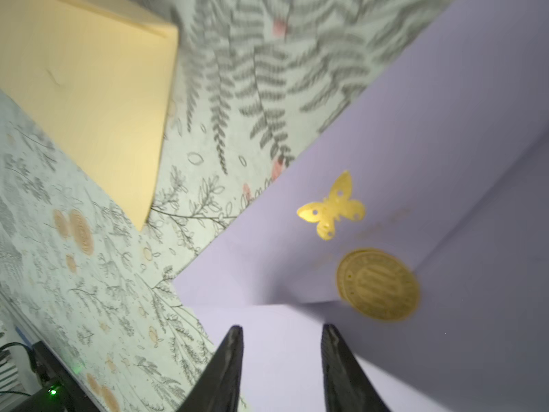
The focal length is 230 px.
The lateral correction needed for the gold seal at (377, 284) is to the right.
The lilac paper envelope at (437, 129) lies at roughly 0.065 meters from the camera.
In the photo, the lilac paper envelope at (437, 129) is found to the right of the gripper.
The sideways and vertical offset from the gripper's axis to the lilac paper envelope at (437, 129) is 0.043 meters to the right and 0.077 meters up.
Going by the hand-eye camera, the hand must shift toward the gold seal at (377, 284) up.
